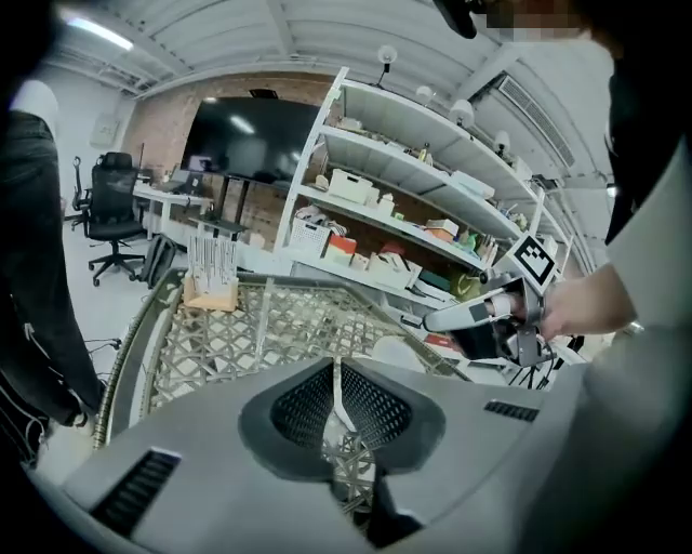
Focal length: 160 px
camera-to-spot at pixel (409,305) distance: 1439 mm.
the spot at pixel (311,253) camera distance: 1092 mm.
d(the spot at pixel (215,324), the spot at pixel (311,253)): 873 mm.
camera range to the spot at pixel (330,333): 369 mm.
